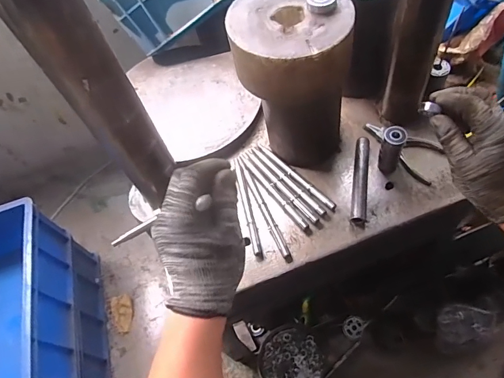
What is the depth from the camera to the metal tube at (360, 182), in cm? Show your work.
Edge pixels: (361, 137), (358, 226)
Actual size across the line of sight ≈ 13.3 cm
Apparent size = √((361 - 358)² + (226 - 137)²) = 89 px
Focal length ≈ 380 px
Distance from the camera = focal length · actual size / apparent size = 380 · 13.3 / 89 = 56.8 cm
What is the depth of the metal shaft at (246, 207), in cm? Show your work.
Edge pixels: (236, 157), (259, 260)
Actual size across the line of sight ≈ 15.5 cm
Apparent size = √((259 - 236)² + (260 - 157)²) = 106 px
Distance from the camera = focal length · actual size / apparent size = 380 · 15.5 / 106 = 55.6 cm
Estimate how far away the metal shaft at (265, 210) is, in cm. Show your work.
Edge pixels: (238, 156), (288, 262)
Actual size across the line of sight ≈ 17.0 cm
Apparent size = √((288 - 238)² + (262 - 156)²) = 117 px
Distance from the camera = focal length · actual size / apparent size = 380 · 17.0 / 117 = 55.2 cm
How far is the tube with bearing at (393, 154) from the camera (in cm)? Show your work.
Edge pixels: (396, 126), (386, 176)
Actual size across the line of sight ≈ 7.4 cm
Apparent size = √((396 - 386)² + (176 - 126)²) = 51 px
Distance from the camera = focal length · actual size / apparent size = 380 · 7.4 / 51 = 55.1 cm
